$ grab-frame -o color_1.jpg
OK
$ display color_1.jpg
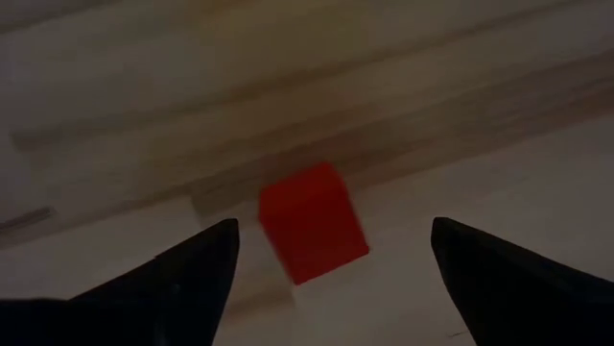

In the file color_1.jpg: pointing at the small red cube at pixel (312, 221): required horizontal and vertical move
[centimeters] Left: 0.9 cm, up: 0.8 cm
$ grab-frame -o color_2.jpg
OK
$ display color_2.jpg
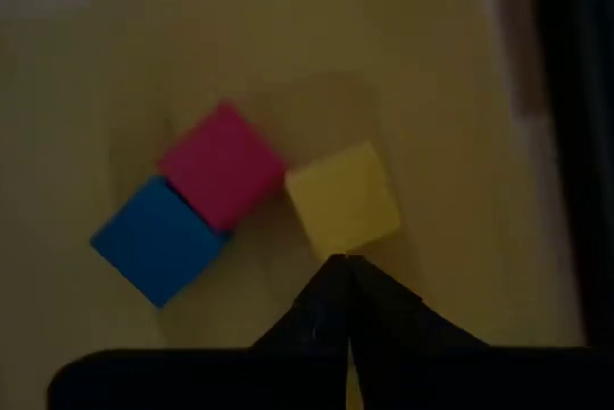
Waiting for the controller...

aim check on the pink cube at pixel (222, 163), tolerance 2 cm No
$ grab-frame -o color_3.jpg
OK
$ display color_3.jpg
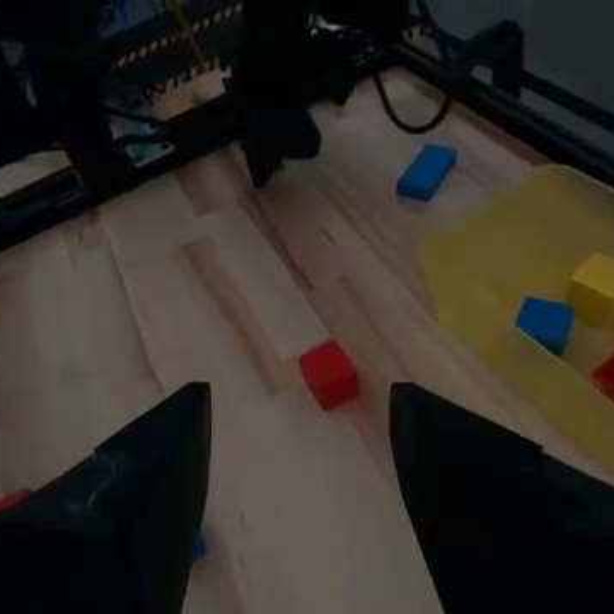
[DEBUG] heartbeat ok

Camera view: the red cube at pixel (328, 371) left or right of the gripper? Right
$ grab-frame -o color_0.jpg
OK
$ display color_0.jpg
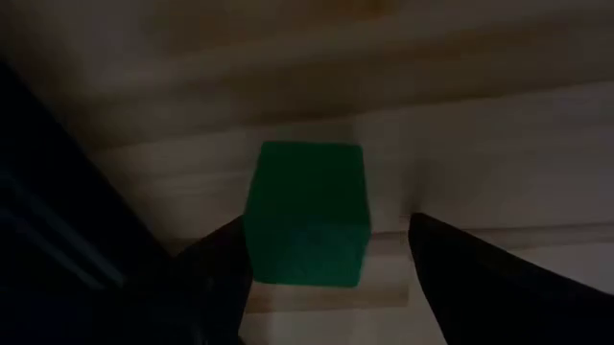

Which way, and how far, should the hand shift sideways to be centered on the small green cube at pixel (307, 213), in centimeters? Left: 1.0 cm
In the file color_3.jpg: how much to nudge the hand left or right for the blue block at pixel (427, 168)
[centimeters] Right: 14.5 cm
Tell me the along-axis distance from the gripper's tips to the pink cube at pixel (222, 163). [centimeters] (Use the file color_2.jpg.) 1.9 cm
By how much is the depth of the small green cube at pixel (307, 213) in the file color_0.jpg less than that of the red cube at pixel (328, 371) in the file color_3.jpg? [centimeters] 30.0 cm
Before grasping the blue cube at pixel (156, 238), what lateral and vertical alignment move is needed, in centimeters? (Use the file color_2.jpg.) Left: 5.9 cm, up: 0.6 cm
